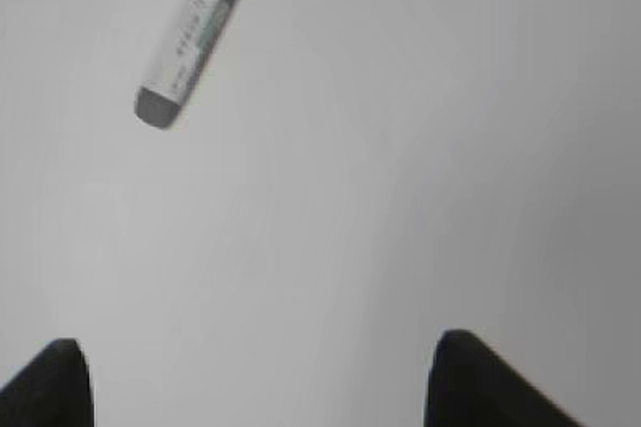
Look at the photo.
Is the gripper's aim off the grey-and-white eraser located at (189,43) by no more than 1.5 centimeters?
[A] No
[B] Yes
[A]
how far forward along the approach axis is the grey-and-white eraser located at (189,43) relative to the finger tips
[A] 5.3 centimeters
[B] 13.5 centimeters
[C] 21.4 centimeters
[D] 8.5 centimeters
[C]
